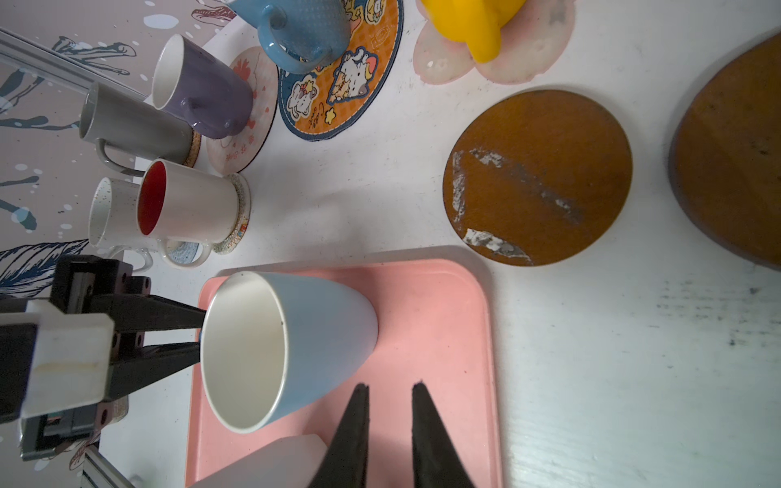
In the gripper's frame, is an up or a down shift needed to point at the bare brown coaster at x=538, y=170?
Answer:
up
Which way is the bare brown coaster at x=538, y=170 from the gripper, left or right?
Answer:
right
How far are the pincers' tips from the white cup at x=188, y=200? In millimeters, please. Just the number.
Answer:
321
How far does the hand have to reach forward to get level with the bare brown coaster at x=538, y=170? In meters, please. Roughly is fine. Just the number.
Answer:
0.11
